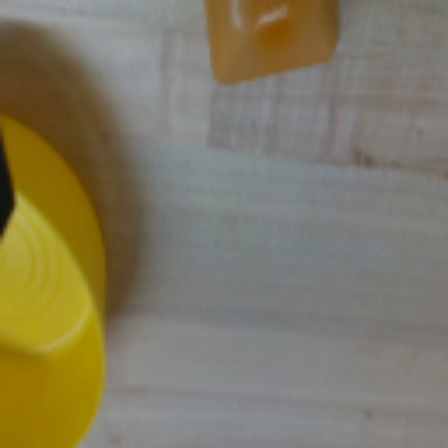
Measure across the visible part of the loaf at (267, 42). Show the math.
Actual size ≈ 4.2 cm
Endpoints: (211, 42), (334, 42)
Size in pixels = 334 − 211 = 123 px
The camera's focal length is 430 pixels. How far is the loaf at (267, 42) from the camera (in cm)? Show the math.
Depth = focal length × actual size ÷ size in pixels = 430 × 4.2 ÷ 123 = 14.7 cm
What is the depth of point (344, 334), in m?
0.217
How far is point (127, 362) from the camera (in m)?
0.224
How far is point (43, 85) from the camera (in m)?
0.171
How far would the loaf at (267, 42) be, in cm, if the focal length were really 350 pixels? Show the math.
Depth = focal length × actual size ÷ size in pixels = 350 × 4.2 ÷ 123 = 12.0 cm
